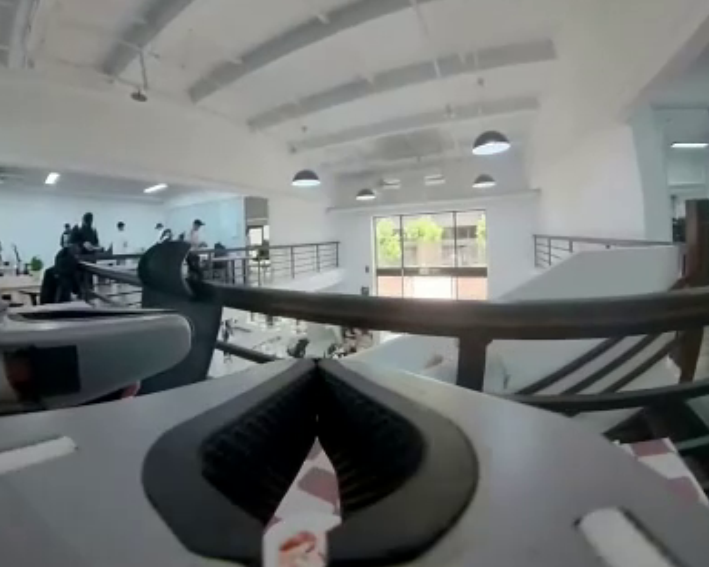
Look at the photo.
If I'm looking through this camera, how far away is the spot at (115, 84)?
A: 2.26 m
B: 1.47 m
A
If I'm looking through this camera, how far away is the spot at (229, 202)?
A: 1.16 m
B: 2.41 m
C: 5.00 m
C
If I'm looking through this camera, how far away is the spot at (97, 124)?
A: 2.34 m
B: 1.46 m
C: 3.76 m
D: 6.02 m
A
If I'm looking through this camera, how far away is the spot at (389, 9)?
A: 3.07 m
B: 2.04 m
B
